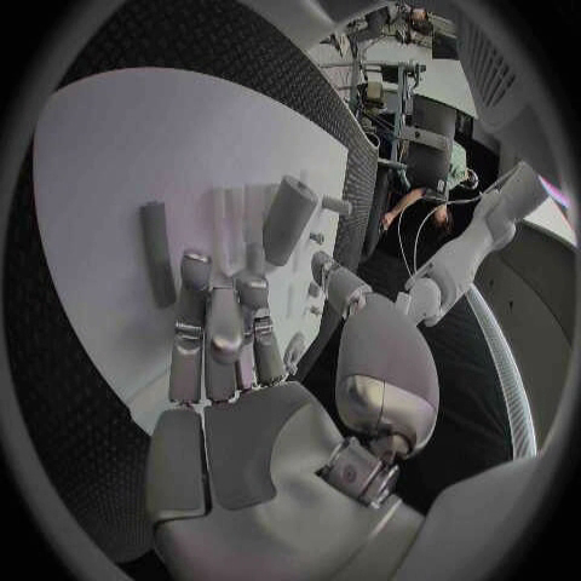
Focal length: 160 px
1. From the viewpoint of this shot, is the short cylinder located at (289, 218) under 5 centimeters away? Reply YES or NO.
NO
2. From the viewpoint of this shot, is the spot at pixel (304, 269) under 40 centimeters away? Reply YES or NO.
YES
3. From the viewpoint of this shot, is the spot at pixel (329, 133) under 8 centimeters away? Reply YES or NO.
NO
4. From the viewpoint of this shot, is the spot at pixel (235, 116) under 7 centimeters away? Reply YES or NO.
NO
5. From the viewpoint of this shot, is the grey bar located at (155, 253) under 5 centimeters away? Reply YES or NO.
NO
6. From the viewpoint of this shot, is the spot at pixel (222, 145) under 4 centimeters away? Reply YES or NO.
NO
